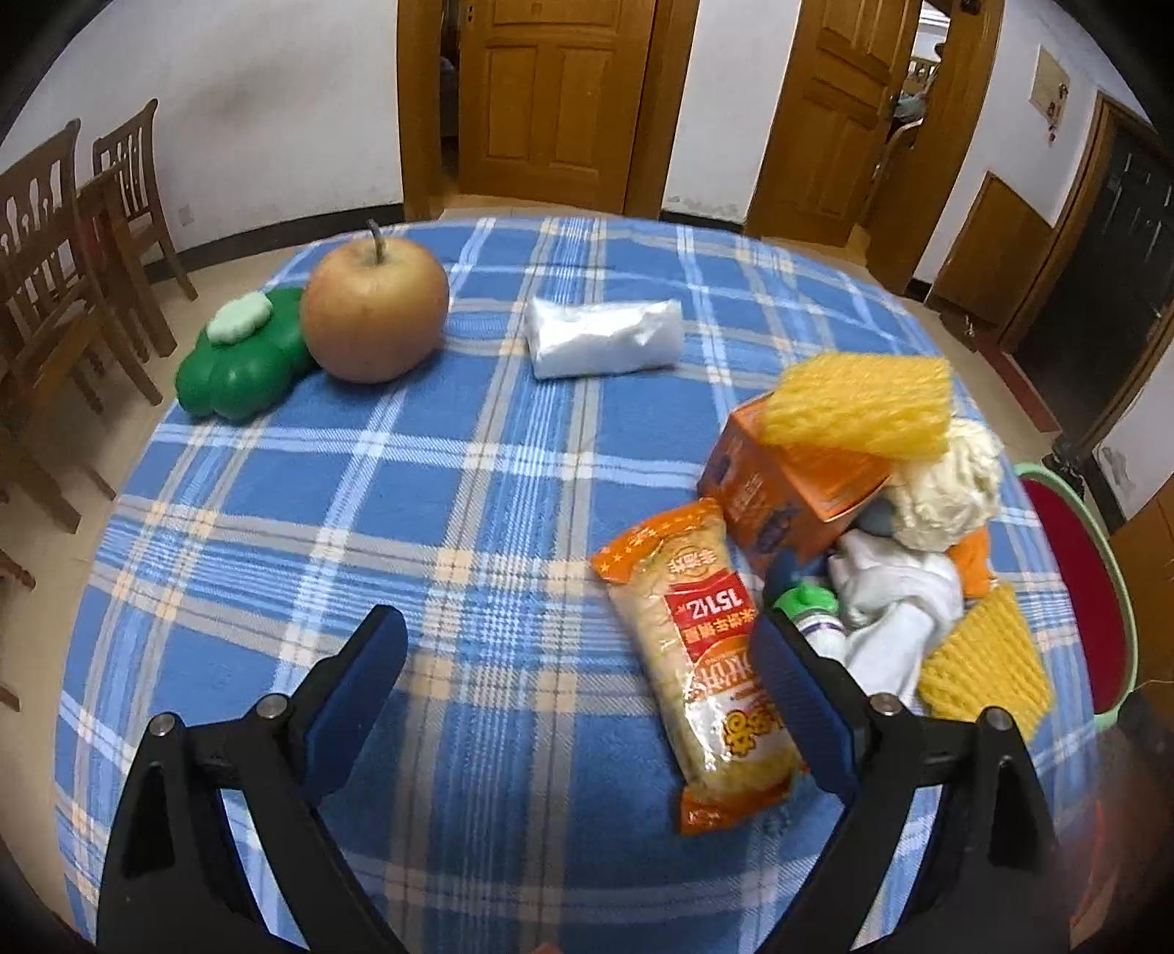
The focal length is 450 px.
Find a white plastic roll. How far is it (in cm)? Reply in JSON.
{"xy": [602, 338], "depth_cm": 19.1}
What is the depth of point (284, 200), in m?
1.25
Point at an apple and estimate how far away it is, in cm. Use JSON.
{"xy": [375, 309], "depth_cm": 15.4}
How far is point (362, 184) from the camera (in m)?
1.29
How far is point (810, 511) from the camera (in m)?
0.12
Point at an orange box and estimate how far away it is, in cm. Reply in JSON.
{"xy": [786, 492], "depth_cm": 12.7}
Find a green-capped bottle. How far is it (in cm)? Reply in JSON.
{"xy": [808, 599], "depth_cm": 10.9}
